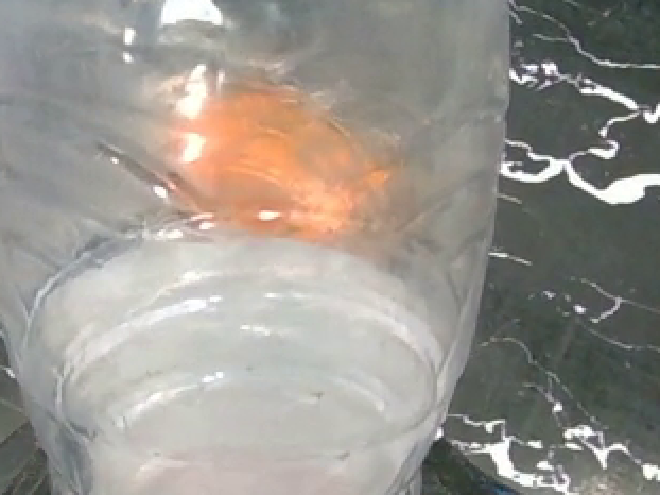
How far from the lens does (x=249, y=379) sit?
81 mm

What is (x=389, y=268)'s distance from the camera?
0.088 metres

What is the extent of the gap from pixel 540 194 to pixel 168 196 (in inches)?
13.59

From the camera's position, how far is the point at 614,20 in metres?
0.461

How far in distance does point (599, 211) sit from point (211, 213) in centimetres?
35.0

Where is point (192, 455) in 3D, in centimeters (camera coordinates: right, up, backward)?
(-1.2, -1.8, -8.0)

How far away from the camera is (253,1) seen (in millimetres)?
81

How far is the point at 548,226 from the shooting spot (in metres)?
0.403

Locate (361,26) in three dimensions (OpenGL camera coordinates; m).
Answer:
(0.003, 0.020, -0.085)

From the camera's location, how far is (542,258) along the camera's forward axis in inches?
15.56

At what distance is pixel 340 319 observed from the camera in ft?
0.277

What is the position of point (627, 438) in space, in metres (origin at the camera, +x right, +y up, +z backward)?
(0.113, -0.074, -0.360)

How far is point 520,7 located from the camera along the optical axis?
461mm

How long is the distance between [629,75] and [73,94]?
403 millimetres

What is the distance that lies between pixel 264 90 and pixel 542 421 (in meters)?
0.303

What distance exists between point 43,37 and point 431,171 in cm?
3.9

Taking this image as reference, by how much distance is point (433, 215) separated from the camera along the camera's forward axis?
0.303ft
